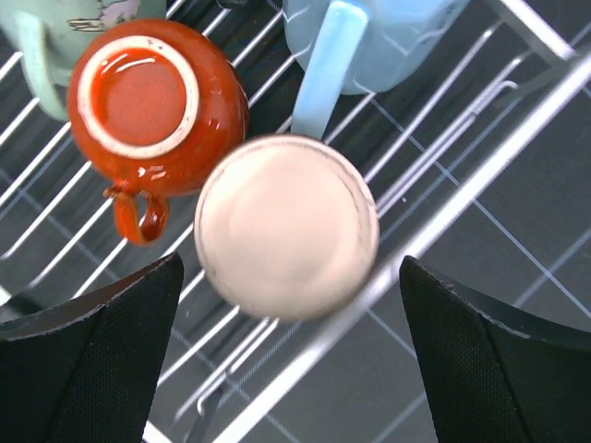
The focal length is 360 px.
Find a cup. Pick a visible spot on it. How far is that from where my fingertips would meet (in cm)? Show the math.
Where the fingertips would meet: at (290, 264), depth ≈ 14.9 cm
Cup: at (288, 228), depth ≈ 12.3 cm
Ahead = object depth - fingertip depth = 12.3 - 14.9 = -2.6 cm
Right of the fingertips ≈ 0.0 cm
Down from the fingertips ≈ -1.6 cm
Straight-line distance = √(ahead² + right² + down²) = √((-2.6)² + 0.0² + (-1.6)²) = 3.1 cm
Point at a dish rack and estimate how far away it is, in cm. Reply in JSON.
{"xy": [547, 46], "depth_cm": 17.9}
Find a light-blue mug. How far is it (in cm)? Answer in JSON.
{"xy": [355, 46], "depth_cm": 13.0}
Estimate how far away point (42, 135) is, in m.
0.252
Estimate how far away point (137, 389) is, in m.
0.108
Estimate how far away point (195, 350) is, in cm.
26.2
